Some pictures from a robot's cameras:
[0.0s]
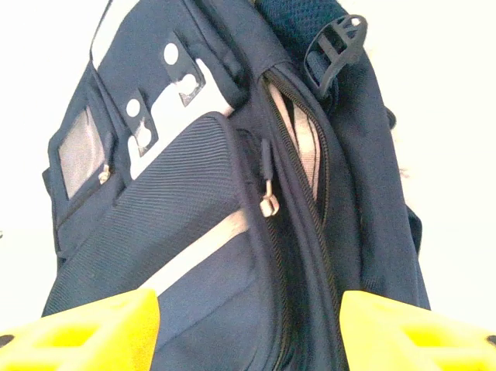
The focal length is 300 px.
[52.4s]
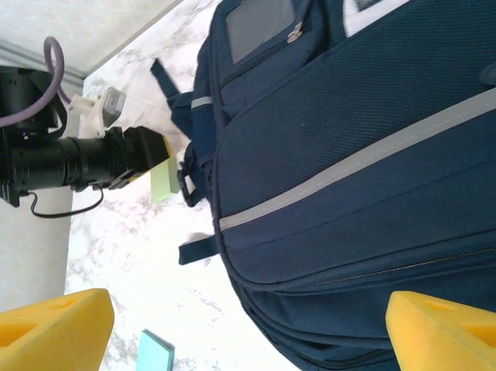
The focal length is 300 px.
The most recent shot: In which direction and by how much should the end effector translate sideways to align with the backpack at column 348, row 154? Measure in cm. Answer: 5.7 right
